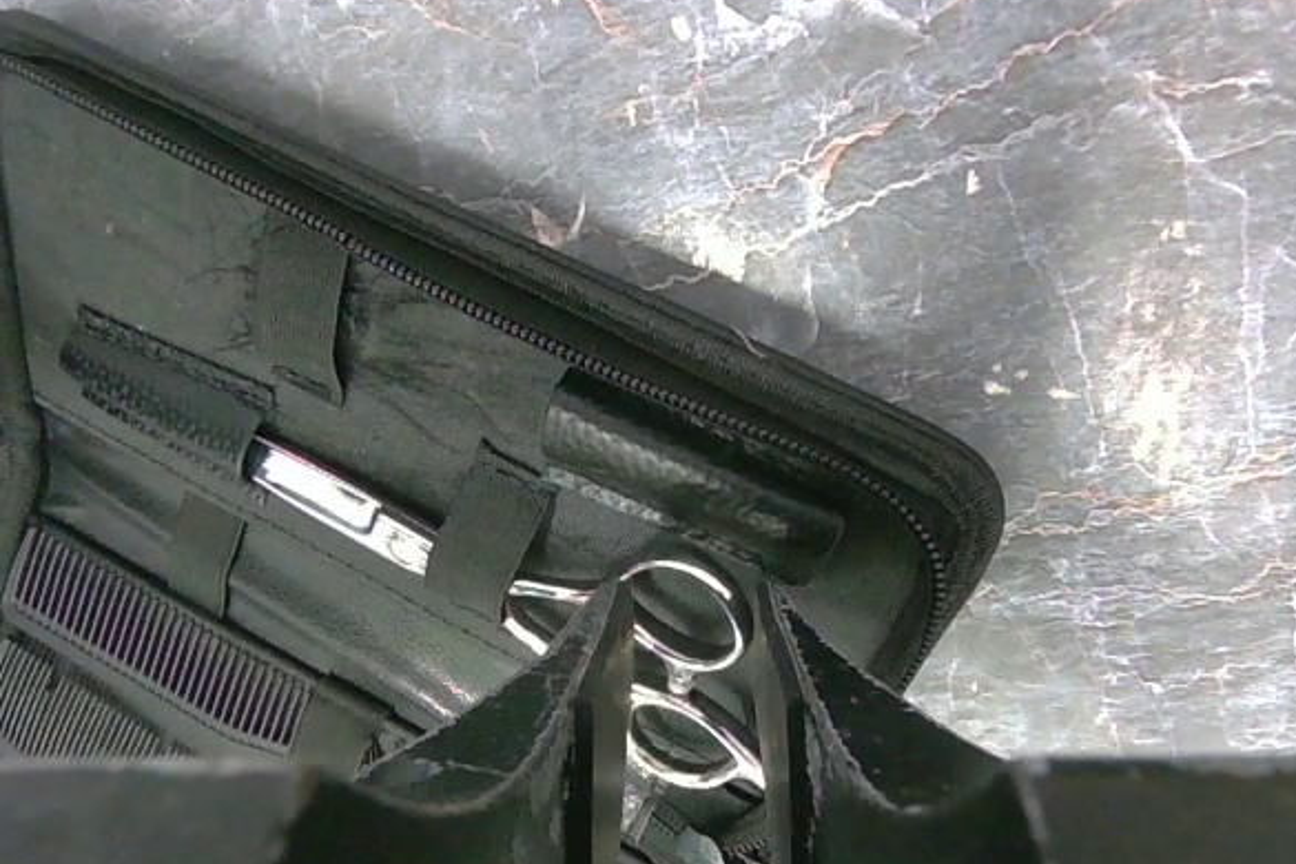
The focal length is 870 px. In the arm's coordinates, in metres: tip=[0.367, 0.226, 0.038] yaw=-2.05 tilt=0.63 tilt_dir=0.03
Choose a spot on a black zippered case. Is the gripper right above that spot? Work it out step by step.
Black zippered case: at (218, 286)
Going straight down, the gripper lands at: (711, 582)
Error right in the image: about -0.103 m
Error up in the image: about 0.050 m
Image right, in the arm's axes = (cos(yaw), sin(yaw)) = (cos(-2.05), sin(-2.05)) = (-0.461, -0.887)
Image up, in the arm's axes = (-sin(yaw), cos(yaw)) = (0.887, -0.461)
Move = error right * image right + error up * image up = -0.103 * (-0.461, -0.887) + 0.050 * (0.887, -0.461) = (0.092, 0.068) m
Target = tip + move = (0.367, 0.226) + (0.092, 0.068) = (0.459, 0.294) m
Distance to move = sqrt(0.092^2 + 0.068^2) = 0.114 m
Lined up (within 0.02 m)? 0.114 >= 0.02, so no
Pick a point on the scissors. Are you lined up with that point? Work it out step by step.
Scissors: at (282, 470)
Going straight down, the gripper lands at: (711, 582)
Error right in the image: about -0.098 m
Error up in the image: about 0.011 m
Image right, in the arm's axes = (cos(yaw), sin(yaw)) = (cos(-2.05), sin(-2.05)) = (-0.461, -0.887)
Image up, in the arm's axes = (-sin(yaw), cos(yaw)) = (0.887, -0.461)
Move = error right * image right + error up * image up = -0.098 * (-0.461, -0.887) + 0.011 * (0.887, -0.461) = (0.055, 0.082) m
Target = tip + move = (0.367, 0.226) + (0.055, 0.082) = (0.422, 0.308) m
Distance to move = sqrt(0.055^2 + 0.082^2) = 0.099 m
Lined up (within 0.02 m)? 0.099 >= 0.02, so no
